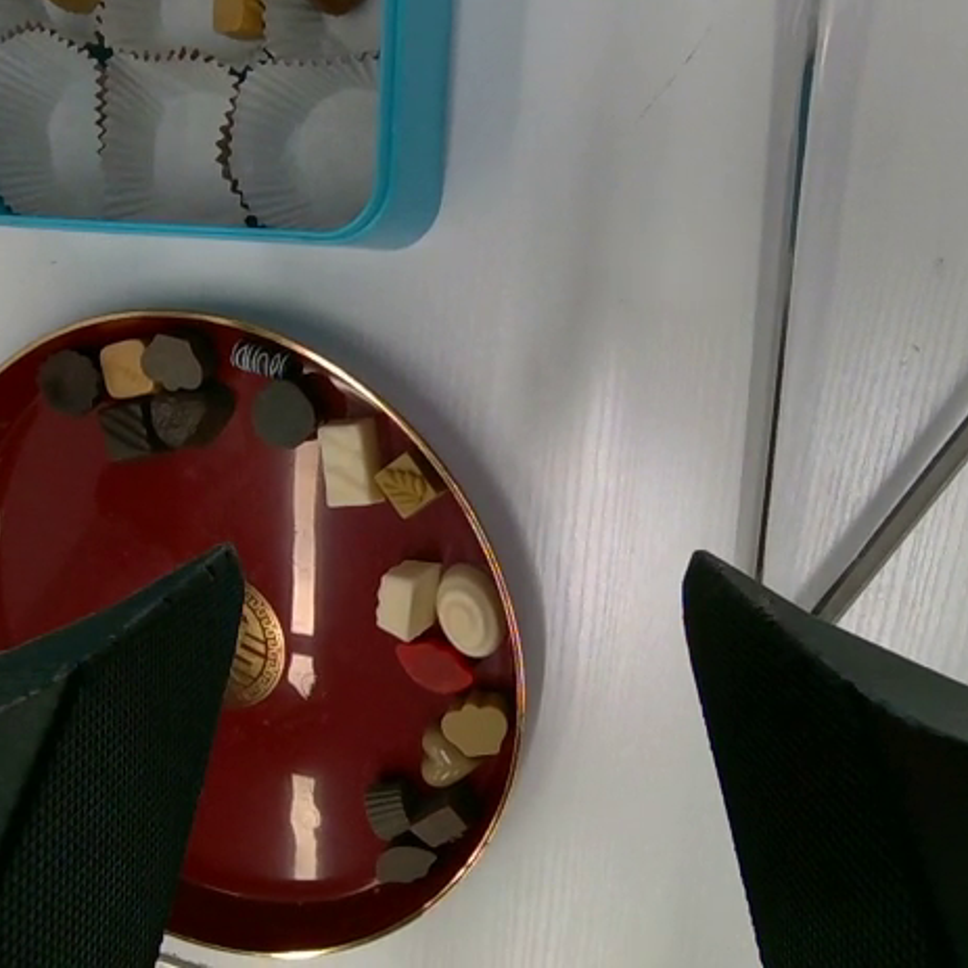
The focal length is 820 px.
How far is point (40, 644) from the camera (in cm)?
9.4
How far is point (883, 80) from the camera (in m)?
0.266
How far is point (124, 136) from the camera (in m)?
0.315
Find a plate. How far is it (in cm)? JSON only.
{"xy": [42, 529], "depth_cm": 39.1}
